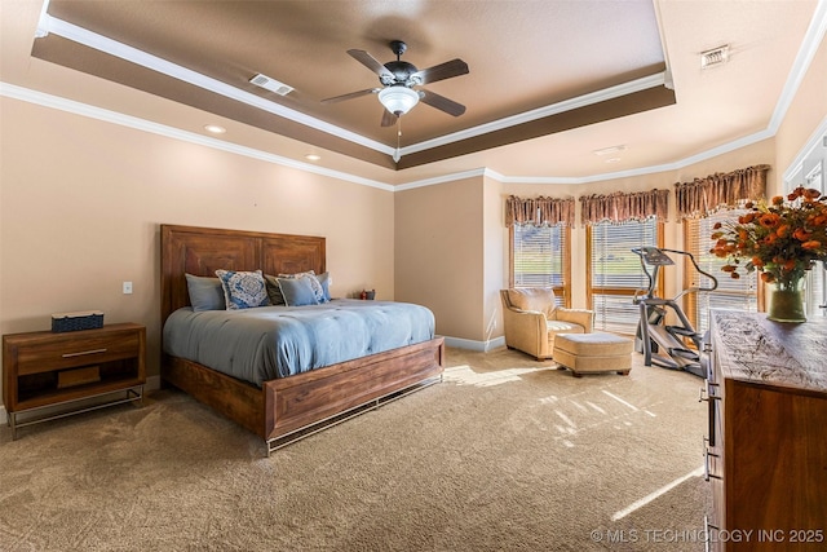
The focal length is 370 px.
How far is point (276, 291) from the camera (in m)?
4.098
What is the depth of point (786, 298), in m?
1.809
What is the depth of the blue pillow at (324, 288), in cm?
467.2
